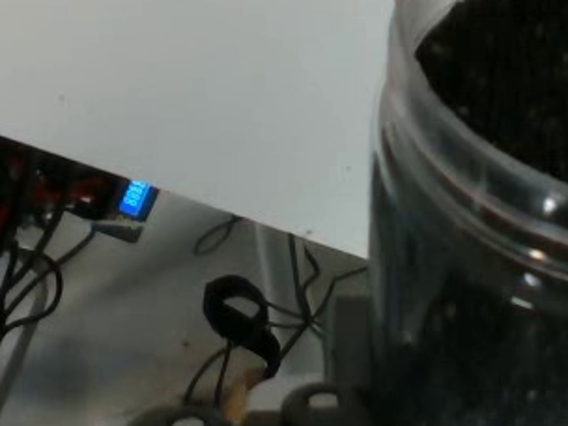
What's the camera's distance to the spot at column 200, row 159? Reply in plain English.
436 mm from the camera.
Straight-line distance, the spot at column 359, row 68 to the spot at column 331, row 40? Reply in plain English.
That's roughly 19 mm.
Give me the range from the camera to the spot at column 331, row 40. Reply in plain English.
389 mm or so.
the camera and the spot at column 124, row 234 more than 700 mm apart?
yep
What is the direct line distance between the spot at column 221, row 42 and the spot at column 124, row 234? Reply in plain English.
They're about 480 mm apart.
